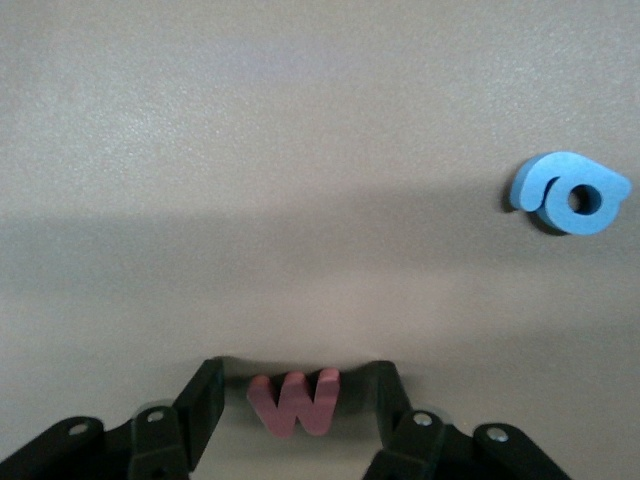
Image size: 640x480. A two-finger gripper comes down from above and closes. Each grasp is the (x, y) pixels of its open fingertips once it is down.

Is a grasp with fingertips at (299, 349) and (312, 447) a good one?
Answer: Yes

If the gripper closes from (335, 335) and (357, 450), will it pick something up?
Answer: No

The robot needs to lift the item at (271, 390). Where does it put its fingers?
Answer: [[290, 345], [302, 452]]

